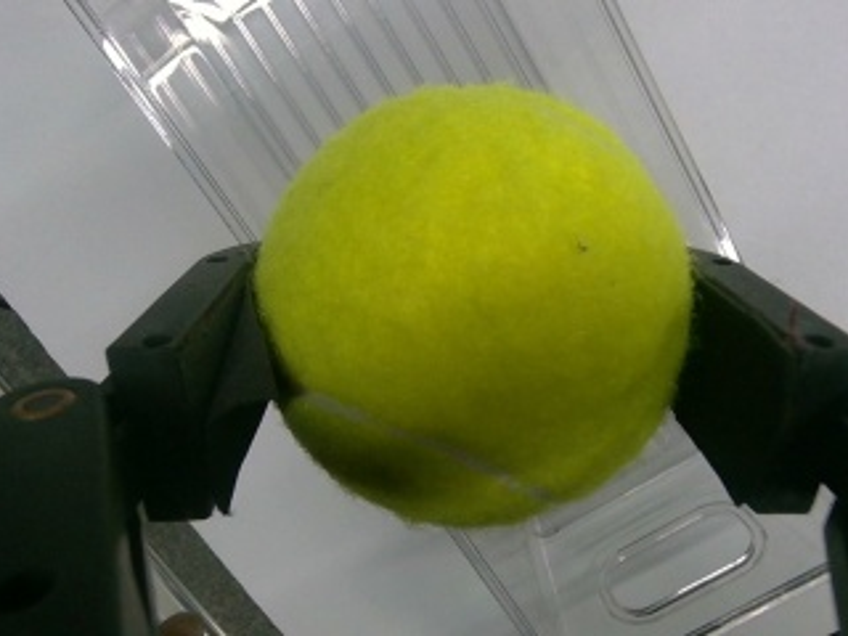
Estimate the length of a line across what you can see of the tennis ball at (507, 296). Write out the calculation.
Real size ~ 6.3 cm
Endpoints: (275, 346), (687, 258)
Size in the image = sqrt((687 - 275)**2 + (346 - 258)**2) = 421 px
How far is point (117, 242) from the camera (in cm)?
20.2
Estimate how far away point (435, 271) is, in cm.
7.4
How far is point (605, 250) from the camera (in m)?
0.08
